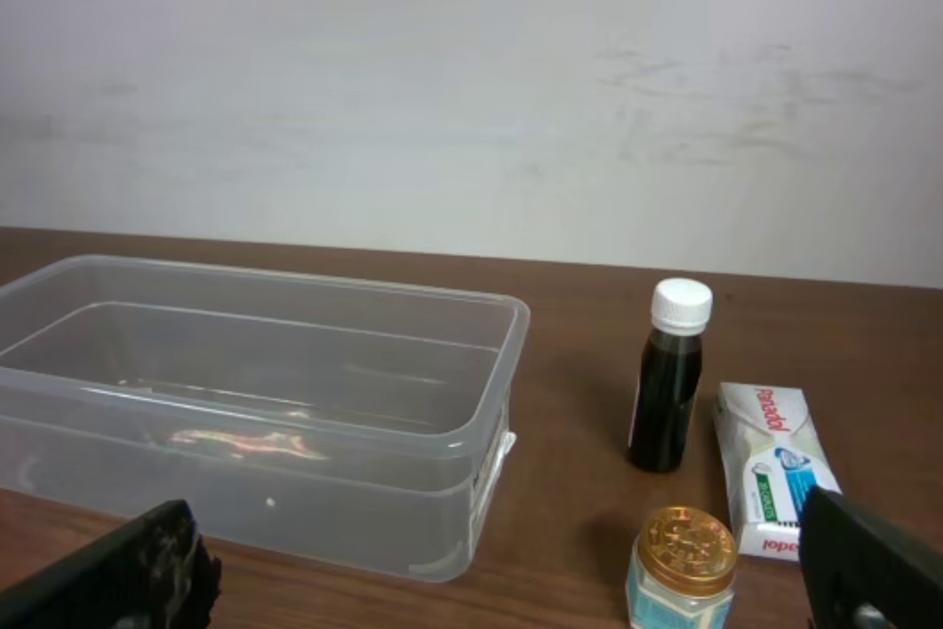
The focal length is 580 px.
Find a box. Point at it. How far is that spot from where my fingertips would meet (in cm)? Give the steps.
Where the fingertips would meet: pixel (474, 532), depth ≈ 9.5 cm
Box: pixel (776, 465), depth ≈ 30.5 cm
Forward = object depth − fingertip depth = 30.5 − 9.5 = 21.0 cm
Right of the fingertips ≈ 15.9 cm
Down from the fingertips ≈ 4.2 cm
Distance = √(forward² + right² + down²) = √(21.0² + 15.9² + 4.2²) = 26.7 cm
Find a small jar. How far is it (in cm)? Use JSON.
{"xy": [681, 578], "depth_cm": 22.4}
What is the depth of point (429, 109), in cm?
59.8
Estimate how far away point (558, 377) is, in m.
0.433
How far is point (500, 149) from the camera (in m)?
0.604
